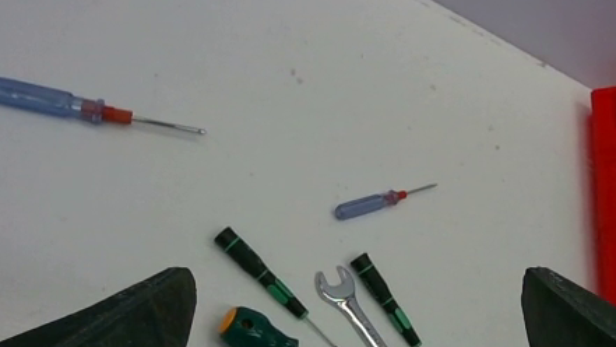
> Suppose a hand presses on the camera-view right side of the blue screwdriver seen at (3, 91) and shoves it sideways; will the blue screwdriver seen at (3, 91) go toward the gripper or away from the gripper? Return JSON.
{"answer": "away from the gripper"}
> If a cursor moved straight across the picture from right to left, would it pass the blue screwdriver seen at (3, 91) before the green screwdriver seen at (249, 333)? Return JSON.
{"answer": "no"}
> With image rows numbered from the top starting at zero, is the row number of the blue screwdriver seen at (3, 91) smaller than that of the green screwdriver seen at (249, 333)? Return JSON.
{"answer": "yes"}
